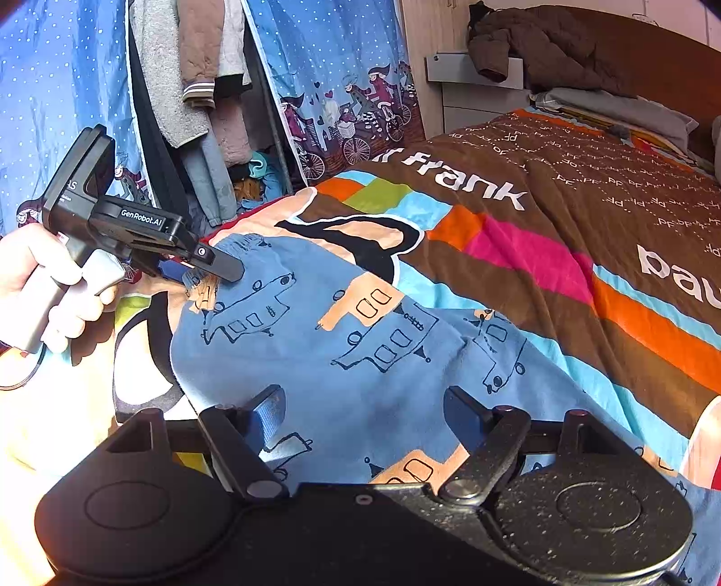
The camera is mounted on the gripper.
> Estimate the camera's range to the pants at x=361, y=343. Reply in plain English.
The depth of the pants at x=361, y=343 is 24 centimeters.
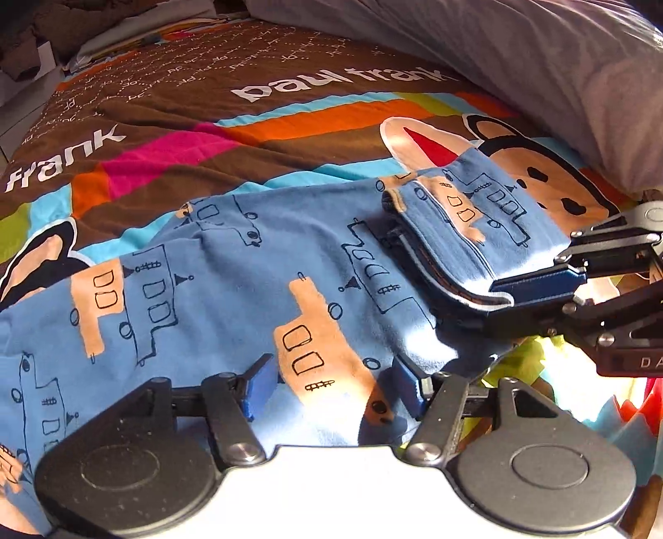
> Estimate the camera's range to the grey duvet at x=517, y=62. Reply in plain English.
The depth of the grey duvet at x=517, y=62 is 33 centimeters.
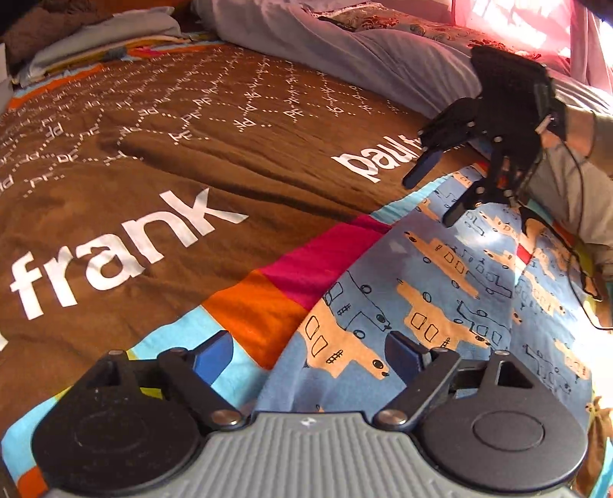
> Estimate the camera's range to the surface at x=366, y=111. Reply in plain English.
The depth of the surface at x=366, y=111 is 52 centimeters.
